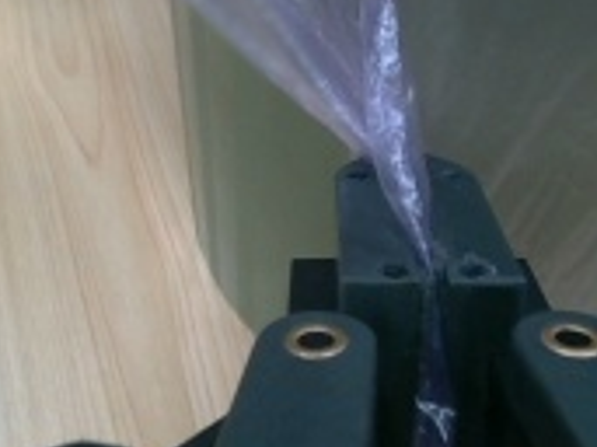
(1) Estimate the distance from the camera to the bag seen at x=364, y=68. Give it in inches. Just the number.
Solution: 4.0
(2) Please report the distance between the lens and the spot at pixel x=102, y=130. Give it in inches. Just the number.
Solution: 10.7
